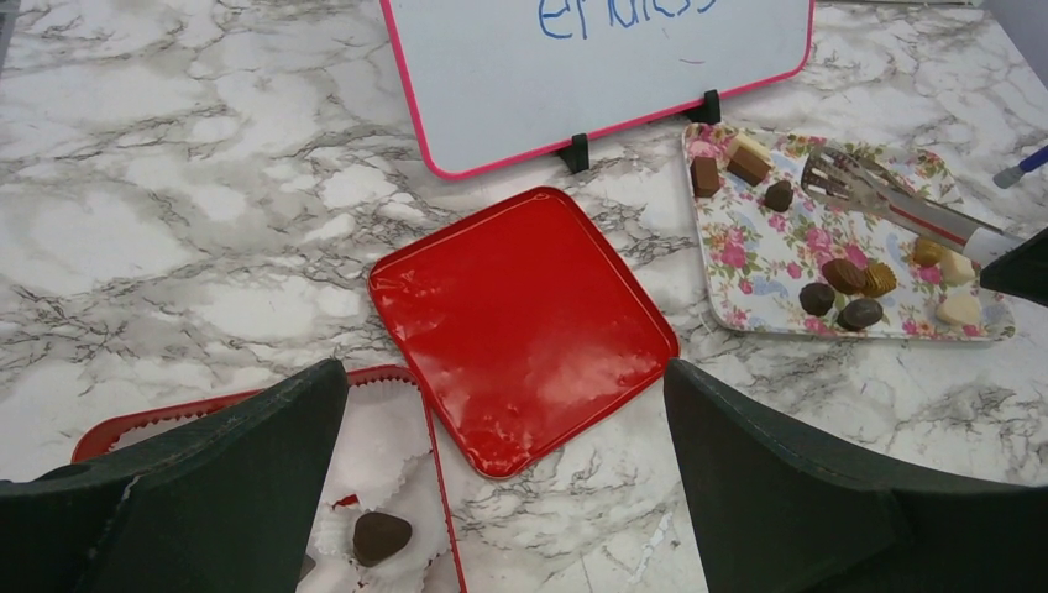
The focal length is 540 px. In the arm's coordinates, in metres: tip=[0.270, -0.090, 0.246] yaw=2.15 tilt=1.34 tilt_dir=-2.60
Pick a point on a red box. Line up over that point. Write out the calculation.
Red box: pixel (124, 426)
Where the gripper would land: (457, 488)
Offset right in the image ≈ -0.192 m
Offset up in the image ≈ 0.024 m
Image right, in the arm's axes = (cos(yaw), sin(yaw)) = (cos(2.15), sin(2.15)) = (-0.547, 0.837)
Image up, in the arm's axes = (-sin(yaw), cos(yaw)) = (-0.837, -0.547)
Move = offset right * image right + offset up * image up = -0.192 * (-0.547, 0.837) + 0.024 * (-0.837, -0.547) = (0.085, -0.174) m
New position = tip + move = (0.270, -0.090) + (0.085, -0.174) = (0.355, -0.264) m
Distance to move = sqrt(0.085^2 + (-0.174)^2) = 0.194 m
Lined up to begin with (within 0.02 m)? 0.194 >= 0.02, so no
